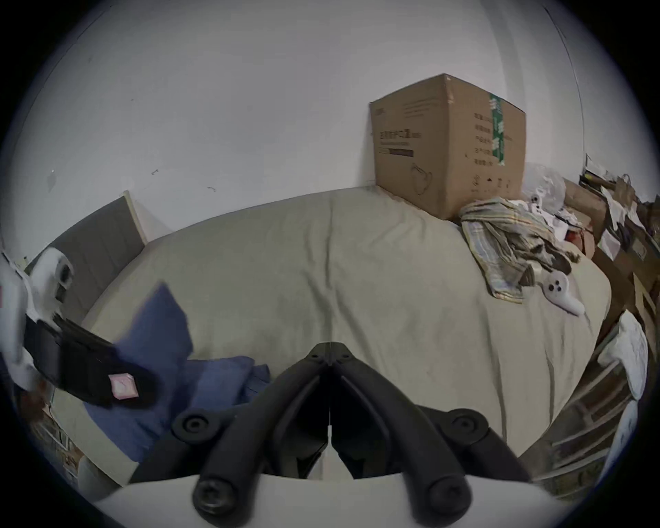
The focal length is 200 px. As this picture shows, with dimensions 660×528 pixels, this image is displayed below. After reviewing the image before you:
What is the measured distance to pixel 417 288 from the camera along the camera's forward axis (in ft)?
1.087

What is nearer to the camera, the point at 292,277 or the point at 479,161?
the point at 292,277

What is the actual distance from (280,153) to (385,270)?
85.4 centimetres

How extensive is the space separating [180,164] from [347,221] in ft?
3.178

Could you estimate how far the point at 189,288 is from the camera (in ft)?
1.342

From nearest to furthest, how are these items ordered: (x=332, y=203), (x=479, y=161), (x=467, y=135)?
(x=467, y=135) → (x=479, y=161) → (x=332, y=203)

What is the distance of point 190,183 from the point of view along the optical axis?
2.746 feet

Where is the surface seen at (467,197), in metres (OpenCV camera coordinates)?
(0.482, -0.236, 0.549)

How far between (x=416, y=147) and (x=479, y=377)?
29.31 inches

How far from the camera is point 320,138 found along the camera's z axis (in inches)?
34.89

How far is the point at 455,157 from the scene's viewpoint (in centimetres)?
47.0

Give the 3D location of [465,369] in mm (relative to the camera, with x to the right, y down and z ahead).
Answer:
(176, 136, 189)

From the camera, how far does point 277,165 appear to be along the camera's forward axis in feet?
3.011

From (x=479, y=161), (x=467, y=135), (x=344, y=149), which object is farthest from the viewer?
(x=344, y=149)

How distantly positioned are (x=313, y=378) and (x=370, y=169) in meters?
1.154

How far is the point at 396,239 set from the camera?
48.8 centimetres

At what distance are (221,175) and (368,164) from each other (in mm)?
820

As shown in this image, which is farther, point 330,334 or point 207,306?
point 207,306

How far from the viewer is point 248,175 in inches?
35.66

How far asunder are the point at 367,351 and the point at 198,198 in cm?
113.1

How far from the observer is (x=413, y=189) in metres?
0.713

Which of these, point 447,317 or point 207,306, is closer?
point 447,317

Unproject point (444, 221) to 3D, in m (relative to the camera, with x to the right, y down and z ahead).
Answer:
(0.374, -0.140, 0.560)
